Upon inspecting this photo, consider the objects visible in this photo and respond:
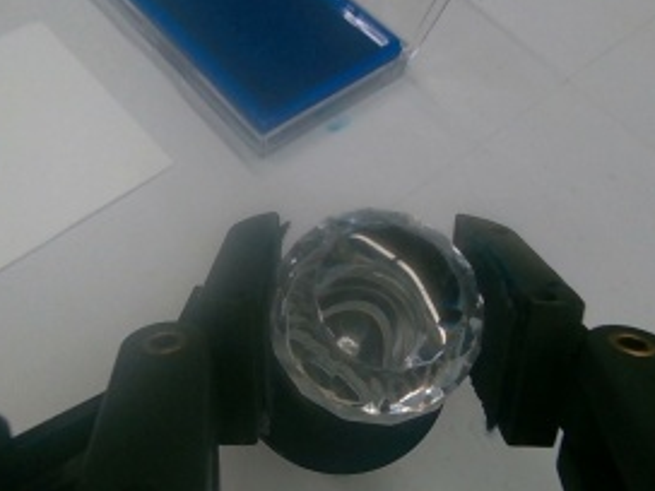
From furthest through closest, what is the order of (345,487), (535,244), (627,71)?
(627,71) → (535,244) → (345,487)

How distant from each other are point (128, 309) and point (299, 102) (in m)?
0.106

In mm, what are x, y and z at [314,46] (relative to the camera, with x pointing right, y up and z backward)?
(-6, 89, -233)

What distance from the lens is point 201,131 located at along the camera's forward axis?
22.1 centimetres

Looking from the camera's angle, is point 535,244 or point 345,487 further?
point 535,244

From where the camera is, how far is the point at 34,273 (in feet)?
0.597

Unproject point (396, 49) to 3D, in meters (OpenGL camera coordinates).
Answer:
(0.031, 0.089, -0.236)

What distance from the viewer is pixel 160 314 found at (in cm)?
18.1

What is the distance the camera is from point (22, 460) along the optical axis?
2.44 inches

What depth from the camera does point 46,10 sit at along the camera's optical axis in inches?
9.56

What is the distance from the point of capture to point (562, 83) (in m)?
0.265

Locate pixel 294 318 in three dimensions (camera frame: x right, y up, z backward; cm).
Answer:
(-0.5, -1.2, -8.6)

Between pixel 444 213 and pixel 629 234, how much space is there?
0.271 ft

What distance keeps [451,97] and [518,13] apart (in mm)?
83

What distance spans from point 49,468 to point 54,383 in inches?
4.64

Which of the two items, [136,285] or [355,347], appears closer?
[355,347]

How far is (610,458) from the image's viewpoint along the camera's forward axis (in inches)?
2.50

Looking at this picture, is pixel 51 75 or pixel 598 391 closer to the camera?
pixel 598 391

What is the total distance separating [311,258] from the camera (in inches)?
3.52

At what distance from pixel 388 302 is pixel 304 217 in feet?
0.399

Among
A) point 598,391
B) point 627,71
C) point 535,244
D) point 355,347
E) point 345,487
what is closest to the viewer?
point 598,391

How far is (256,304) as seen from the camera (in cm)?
7.8

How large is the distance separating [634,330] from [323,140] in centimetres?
17.0
